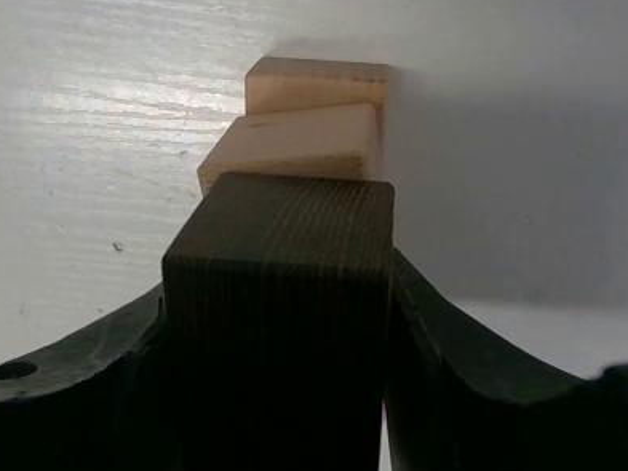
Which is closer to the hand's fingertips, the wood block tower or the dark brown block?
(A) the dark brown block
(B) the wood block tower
(B)
